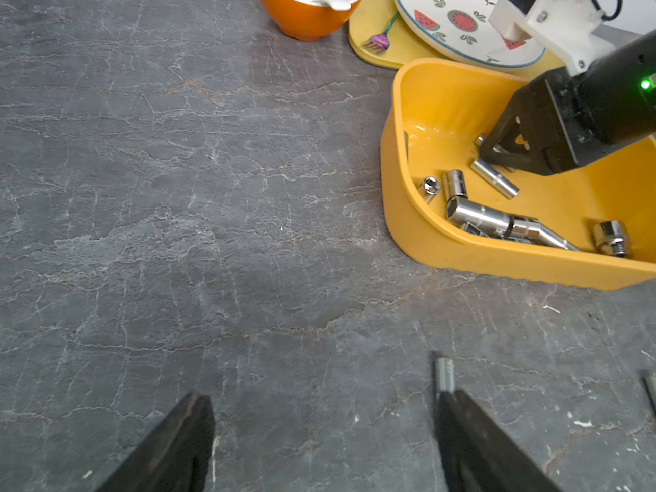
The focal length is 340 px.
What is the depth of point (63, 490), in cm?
16.4
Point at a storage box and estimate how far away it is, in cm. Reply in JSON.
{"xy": [419, 231], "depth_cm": 22.3}
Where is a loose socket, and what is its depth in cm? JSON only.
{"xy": [444, 374], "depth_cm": 21.9}
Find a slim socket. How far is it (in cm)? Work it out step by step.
Pixel: (494, 177)
Edge pixels: (473, 160), (516, 196)
Size in the image = sqrt((516 - 473)^2 + (196 - 160)^2) = 56 px
True size ≈ 4.9 cm
Depth = focal length * true size / size in the image = 340 * 4.9 / 56 = 29.8 cm
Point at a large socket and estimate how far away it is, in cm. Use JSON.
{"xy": [478, 214], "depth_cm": 27.4}
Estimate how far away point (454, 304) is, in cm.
25.5
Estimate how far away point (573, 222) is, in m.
0.32
